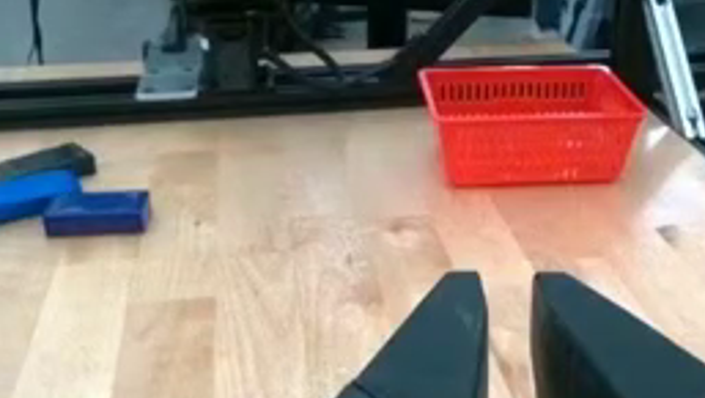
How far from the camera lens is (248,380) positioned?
43.6 centimetres

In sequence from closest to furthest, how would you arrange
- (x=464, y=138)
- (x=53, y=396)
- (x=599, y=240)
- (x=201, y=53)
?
(x=53, y=396) < (x=599, y=240) < (x=464, y=138) < (x=201, y=53)

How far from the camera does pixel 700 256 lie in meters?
0.53

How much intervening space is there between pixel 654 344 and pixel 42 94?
0.76 meters

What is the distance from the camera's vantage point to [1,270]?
534 mm

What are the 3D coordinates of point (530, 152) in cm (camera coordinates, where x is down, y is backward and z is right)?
(-3.3, -60.7, 12.4)

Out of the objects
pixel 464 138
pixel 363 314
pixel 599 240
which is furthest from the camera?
pixel 464 138

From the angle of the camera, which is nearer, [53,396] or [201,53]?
[53,396]

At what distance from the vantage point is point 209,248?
555 mm

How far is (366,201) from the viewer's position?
23.78 inches

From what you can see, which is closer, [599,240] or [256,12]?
[599,240]

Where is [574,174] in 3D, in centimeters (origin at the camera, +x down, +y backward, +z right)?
(-1.8, -61.5, 15.6)

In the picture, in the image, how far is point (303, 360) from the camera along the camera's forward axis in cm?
44.8

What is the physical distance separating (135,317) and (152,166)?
0.20 meters

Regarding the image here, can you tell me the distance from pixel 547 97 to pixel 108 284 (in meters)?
0.36

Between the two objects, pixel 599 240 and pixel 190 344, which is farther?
pixel 599 240

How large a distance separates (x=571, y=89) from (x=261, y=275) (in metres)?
0.30

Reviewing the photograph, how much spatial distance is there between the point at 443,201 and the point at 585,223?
0.10m

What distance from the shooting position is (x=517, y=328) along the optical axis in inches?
18.47

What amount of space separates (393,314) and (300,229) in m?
0.11

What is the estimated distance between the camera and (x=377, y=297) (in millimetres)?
498

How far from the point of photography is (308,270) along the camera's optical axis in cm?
52.8

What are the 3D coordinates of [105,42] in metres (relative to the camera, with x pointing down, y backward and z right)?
(-0.465, -2.663, -0.726)
